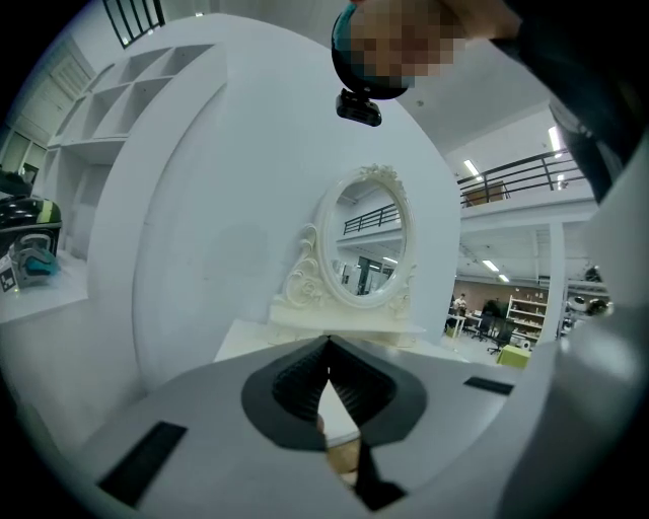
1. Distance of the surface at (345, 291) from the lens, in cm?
Approximately 62.2 centimetres
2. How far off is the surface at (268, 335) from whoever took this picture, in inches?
Approximately 17.0 inches
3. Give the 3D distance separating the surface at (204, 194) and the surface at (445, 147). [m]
Approximately 5.761 metres
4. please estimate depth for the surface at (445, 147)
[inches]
Approximately 126.4 inches
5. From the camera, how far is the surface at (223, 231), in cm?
Approximately 51.4 centimetres
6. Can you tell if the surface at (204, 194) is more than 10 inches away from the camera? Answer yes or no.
Yes
